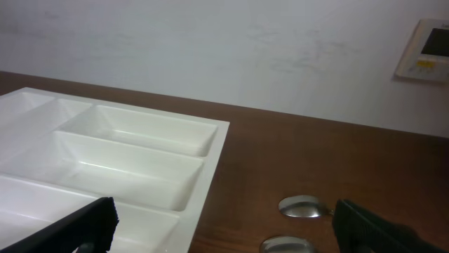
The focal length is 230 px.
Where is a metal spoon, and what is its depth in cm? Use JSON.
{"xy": [303, 206], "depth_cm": 32.8}
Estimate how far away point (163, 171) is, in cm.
34.5
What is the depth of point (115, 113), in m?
0.437
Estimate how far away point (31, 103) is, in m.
0.461
